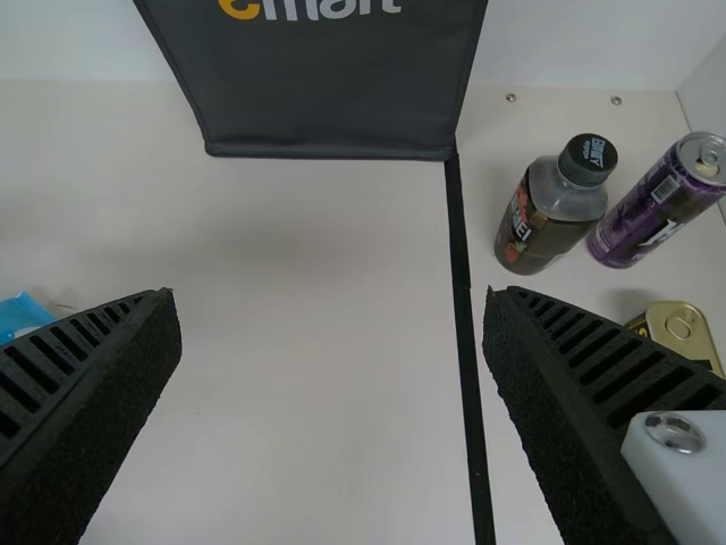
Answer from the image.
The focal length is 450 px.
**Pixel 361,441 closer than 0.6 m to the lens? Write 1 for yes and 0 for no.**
1

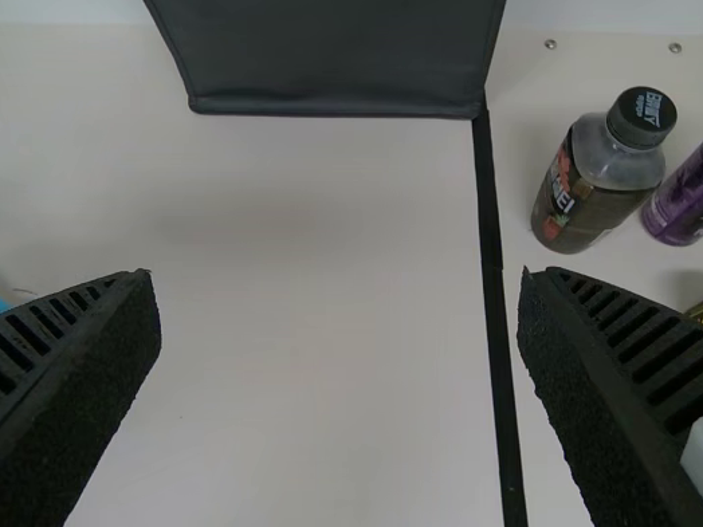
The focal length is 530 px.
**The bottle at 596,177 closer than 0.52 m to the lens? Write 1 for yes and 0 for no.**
1

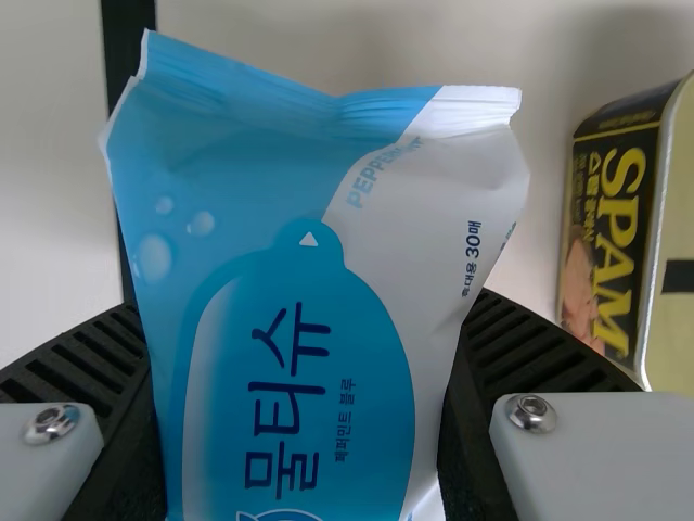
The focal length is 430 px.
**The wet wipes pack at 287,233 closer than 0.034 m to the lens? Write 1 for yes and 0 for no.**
0

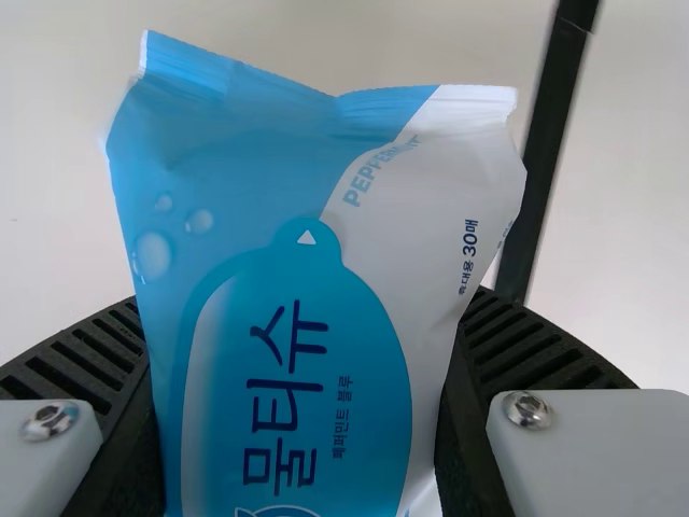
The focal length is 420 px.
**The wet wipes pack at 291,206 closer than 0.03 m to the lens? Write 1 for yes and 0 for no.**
0

